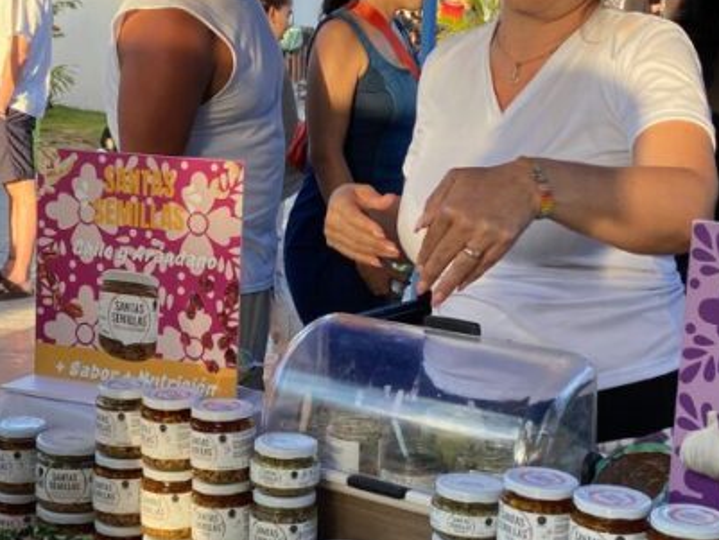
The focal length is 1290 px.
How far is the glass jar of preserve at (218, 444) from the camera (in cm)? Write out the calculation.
Endpoints: (222, 399), (223, 480)
Actual size ≈ 9.3 cm
Apparent size = √((223 − 222)² + (480 − 399)²) = 81 px
Depth = focal length × actual size ÷ apparent size = 1290 × 9.3 ÷ 81 = 148.1 cm
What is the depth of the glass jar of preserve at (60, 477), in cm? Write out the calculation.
Endpoints: (62, 429), (62, 514)
Actual size ≈ 10.7 cm
Apparent size = 514 − 429 = 85 px
Depth = focal length × actual size ÷ apparent size = 1290 × 10.7 ÷ 85 = 162.4 cm
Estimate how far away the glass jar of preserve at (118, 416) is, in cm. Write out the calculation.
Endpoints: (119, 383), (116, 457)
Actual size ≈ 9.1 cm
Apparent size = √((119 − 116)² + (457 − 383)²) = 74 px
Depth = focal length × actual size ÷ apparent size = 1290 × 9.1 ÷ 74 = 158.6 cm
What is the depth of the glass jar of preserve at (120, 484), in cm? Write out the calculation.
Endpoints: (115, 458), (115, 524)
Actual size ≈ 8.0 cm
Apparent size = 524 − 458 = 66 px
Depth = focal length × actual size ÷ apparent size = 1290 × 8.0 ÷ 66 = 156.4 cm
